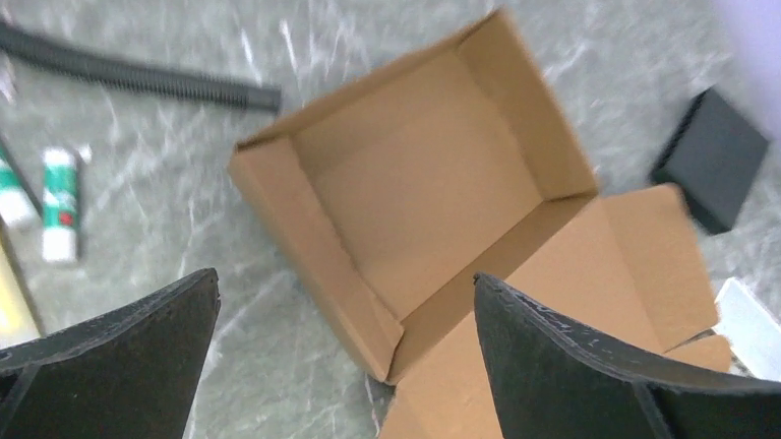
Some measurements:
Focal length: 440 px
tool tip to the dark ribbed hose along axis (cm): 23.0
the dark ribbed hose side-to-side offset (cm): left: 23.9
gap fingertips the green-banded white glue stick at pixel column 14, row 207 (cm): 28.1
